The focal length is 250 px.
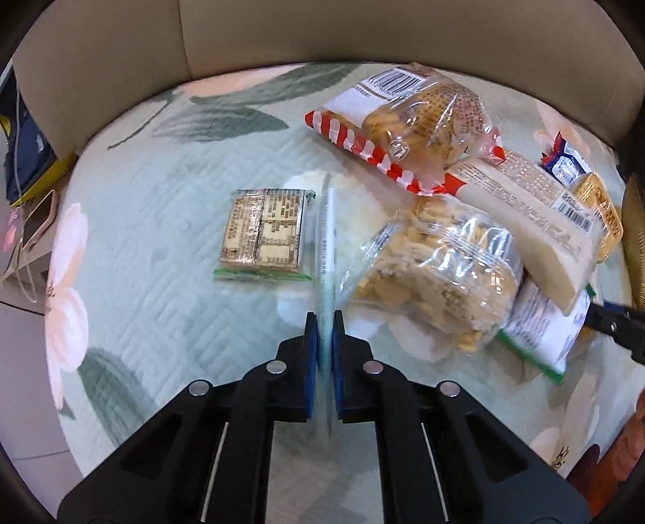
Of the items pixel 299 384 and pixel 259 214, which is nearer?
pixel 299 384

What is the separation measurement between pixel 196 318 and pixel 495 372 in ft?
0.628

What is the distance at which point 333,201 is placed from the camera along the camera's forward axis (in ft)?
0.448

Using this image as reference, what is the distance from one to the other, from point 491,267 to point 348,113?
116mm

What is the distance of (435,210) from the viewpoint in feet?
0.371

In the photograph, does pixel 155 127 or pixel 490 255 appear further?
pixel 155 127

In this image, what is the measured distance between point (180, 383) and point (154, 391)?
0.077ft

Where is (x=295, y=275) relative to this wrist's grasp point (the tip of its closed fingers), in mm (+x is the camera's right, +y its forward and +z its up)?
(-14, 1, 26)

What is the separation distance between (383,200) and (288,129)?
88 millimetres

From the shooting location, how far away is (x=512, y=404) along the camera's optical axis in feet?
0.376

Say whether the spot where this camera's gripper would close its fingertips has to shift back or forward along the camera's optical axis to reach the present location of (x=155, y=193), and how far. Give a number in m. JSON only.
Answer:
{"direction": "forward", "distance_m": 0.020}

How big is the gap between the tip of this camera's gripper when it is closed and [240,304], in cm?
4.7

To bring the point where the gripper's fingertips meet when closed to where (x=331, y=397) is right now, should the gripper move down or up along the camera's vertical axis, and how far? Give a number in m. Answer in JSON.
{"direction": "down", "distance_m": 0.031}

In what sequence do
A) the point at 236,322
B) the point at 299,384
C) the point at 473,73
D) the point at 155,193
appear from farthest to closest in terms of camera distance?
the point at 473,73 > the point at 155,193 > the point at 236,322 > the point at 299,384

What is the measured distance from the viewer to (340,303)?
134 millimetres

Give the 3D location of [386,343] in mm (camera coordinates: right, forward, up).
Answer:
(35, 129, -46)

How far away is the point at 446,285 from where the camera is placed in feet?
0.330

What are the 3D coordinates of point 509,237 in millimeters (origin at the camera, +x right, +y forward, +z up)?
(93, 98, 11)

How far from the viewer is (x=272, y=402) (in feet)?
0.219

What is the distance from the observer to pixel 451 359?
12.7cm

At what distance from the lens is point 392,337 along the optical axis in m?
0.130

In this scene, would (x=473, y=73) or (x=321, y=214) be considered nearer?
(x=321, y=214)

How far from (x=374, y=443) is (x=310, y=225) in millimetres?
134

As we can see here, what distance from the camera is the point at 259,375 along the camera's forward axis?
7.5 cm

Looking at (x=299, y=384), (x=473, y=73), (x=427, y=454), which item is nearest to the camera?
(x=427, y=454)

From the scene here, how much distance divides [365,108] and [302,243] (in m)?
0.087

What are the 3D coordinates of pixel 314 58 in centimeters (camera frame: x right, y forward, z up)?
(-0.7, 18.2, 19.4)
